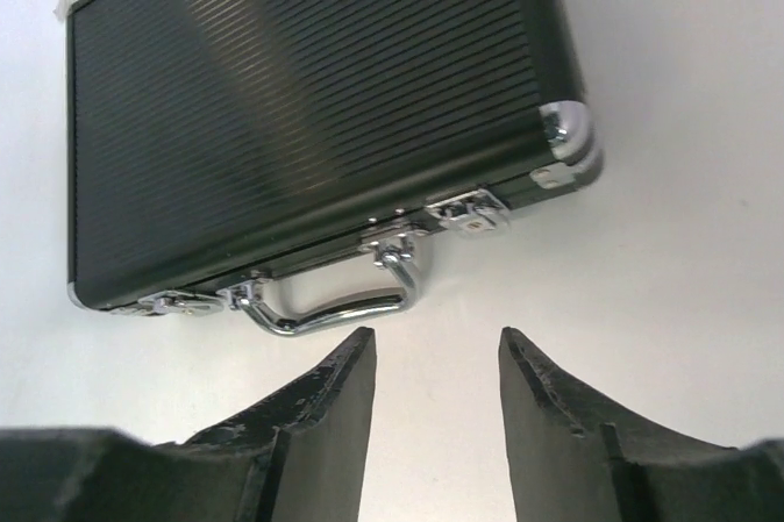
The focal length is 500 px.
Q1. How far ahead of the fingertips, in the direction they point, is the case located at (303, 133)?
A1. around 4.4 in

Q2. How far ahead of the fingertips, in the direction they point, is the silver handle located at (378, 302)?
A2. around 3.0 in

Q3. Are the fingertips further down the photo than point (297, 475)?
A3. no

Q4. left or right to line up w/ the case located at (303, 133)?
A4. left

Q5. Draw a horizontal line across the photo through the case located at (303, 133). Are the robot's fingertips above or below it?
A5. below

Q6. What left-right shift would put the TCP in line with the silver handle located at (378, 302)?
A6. left 1.3 in

